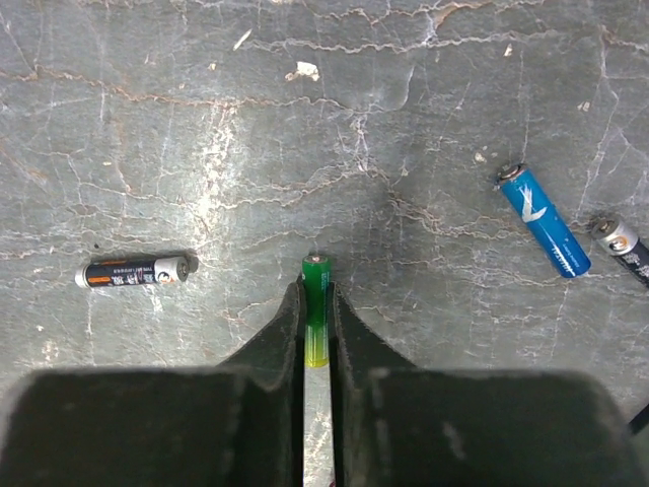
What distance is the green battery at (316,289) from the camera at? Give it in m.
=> roughly 0.142 metres
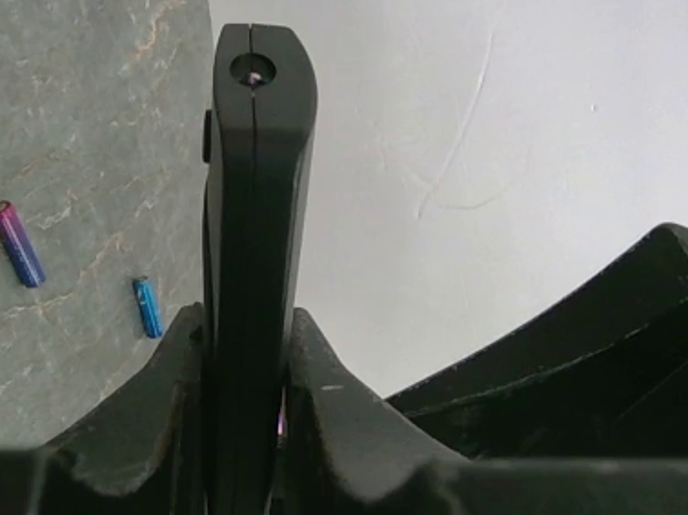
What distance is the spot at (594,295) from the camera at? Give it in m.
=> roughly 0.173 metres
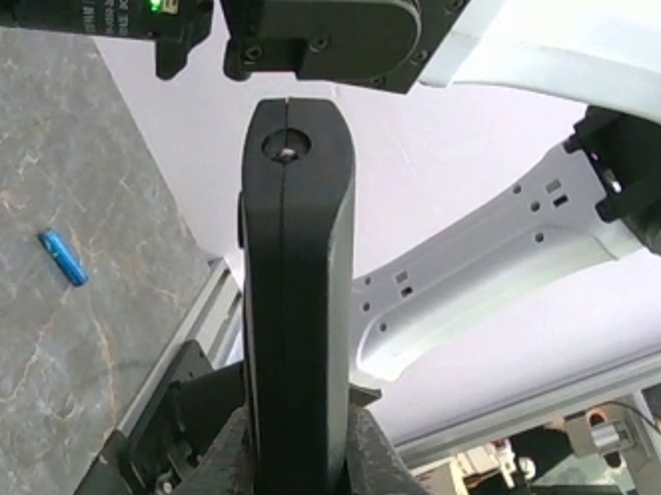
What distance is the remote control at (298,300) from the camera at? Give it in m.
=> roughly 0.092 metres
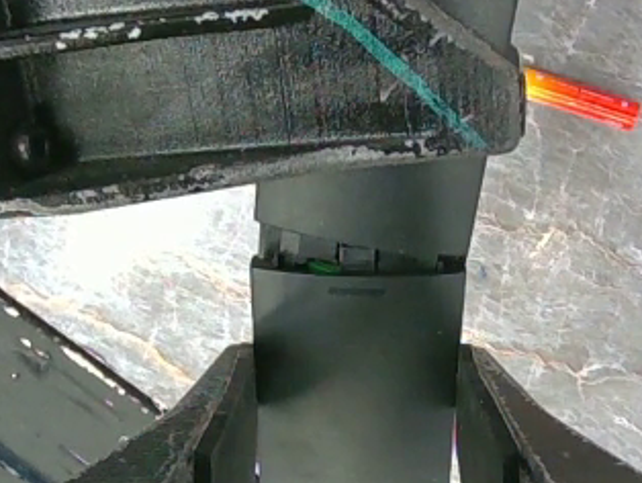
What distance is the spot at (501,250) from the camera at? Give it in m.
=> roughly 0.298 metres
